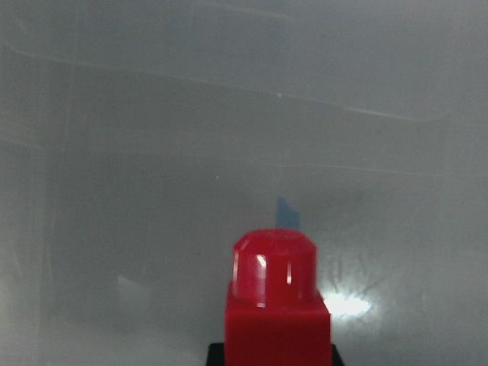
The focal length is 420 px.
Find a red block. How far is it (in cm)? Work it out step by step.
Location: (277, 331)
Endpoints: (225, 329), (330, 329)
Size in the image = 330 − 225 = 105 px
Real size ≈ 3.2 cm
Distance = focal length × real size / size in the image = 420 × 3.2 / 105 = 12.8 cm
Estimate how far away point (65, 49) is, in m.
0.153
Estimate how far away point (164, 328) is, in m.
0.167
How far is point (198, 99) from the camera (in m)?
0.159
